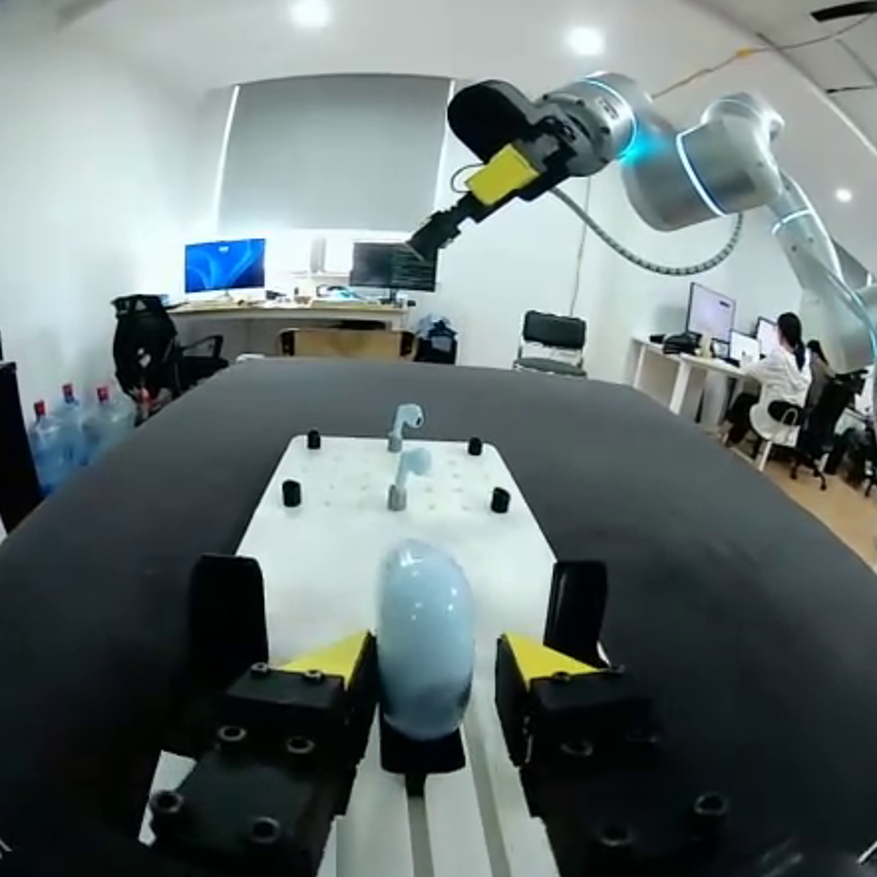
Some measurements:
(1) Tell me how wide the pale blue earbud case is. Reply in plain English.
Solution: For the pale blue earbud case, the width is 24mm.
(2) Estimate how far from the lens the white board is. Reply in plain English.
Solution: The camera sees the white board at a depth of 230mm.
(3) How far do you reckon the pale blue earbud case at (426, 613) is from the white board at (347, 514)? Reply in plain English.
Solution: A straight line from the pale blue earbud case to the white board would be 144mm long.
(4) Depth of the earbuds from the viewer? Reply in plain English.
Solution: The camera sees the earbuds at a depth of 294mm.
